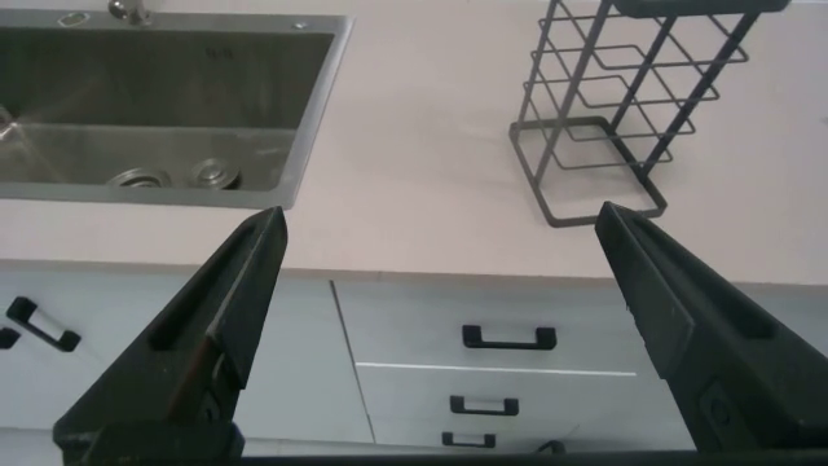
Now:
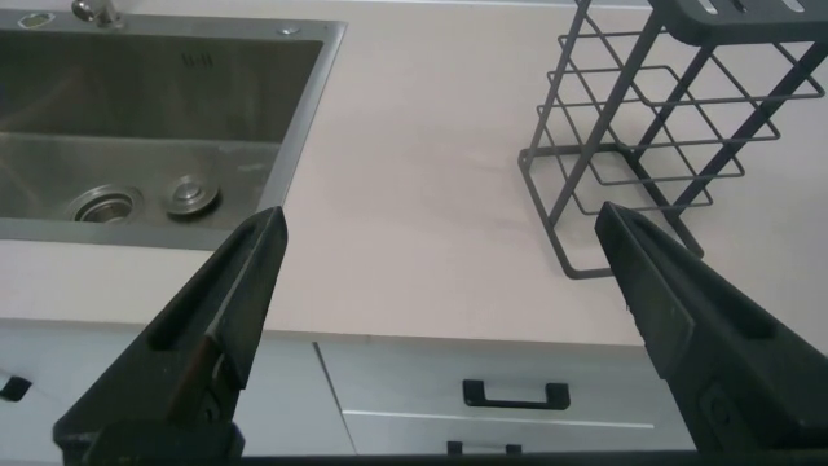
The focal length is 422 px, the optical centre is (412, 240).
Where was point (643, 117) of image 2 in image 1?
[618, 91]
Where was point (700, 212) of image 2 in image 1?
[664, 169]
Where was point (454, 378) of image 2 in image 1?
[455, 322]
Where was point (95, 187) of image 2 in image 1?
[126, 170]
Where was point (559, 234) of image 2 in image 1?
[543, 192]
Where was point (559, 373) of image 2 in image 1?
[546, 313]
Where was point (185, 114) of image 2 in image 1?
[206, 104]
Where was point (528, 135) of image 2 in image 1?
[516, 108]
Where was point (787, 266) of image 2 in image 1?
[738, 213]
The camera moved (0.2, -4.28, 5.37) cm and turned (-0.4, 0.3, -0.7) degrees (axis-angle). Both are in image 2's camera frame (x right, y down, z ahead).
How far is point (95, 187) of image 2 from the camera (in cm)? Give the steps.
Same point in image 1: (126, 170)
Lens distortion: small
Without the rotation = (126, 170) rotated by (0.4, -0.3, 0.7) degrees = (123, 163)
Parallax in x = 123 − 95 = 28 px
Pixels from centre = 123 − 412 = -289 px
Depth = (focal length × move right − pixels from centre × move ahead) ÷ parallax = (422 × 0.2 − (-289) × 5.37) ÷ 28 = (84.4 − (-1551.93)) ÷ 28 = 1636.33 ÷ 28 = 58.4 cm
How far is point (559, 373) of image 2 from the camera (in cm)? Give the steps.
Same point in image 1: (546, 313)
Lens distortion: small
Without the rotation = (546, 313) rotated by (0.4, -0.3, 0.7) degrees = (543, 311)
Parallax in y = 311 − 373 = -62 px
Pixels from centre = 311 − 240 = 71 px
Depth = (focal length × move down − pixels from centre × move ahead) ÷ parallax = (422 × (-4.28) − 71 × 5.37) ÷ (-62) = (-1806.16 − 381.27) ÷ (-62) = -2187.43 ÷ (-62) = 35.3 cm
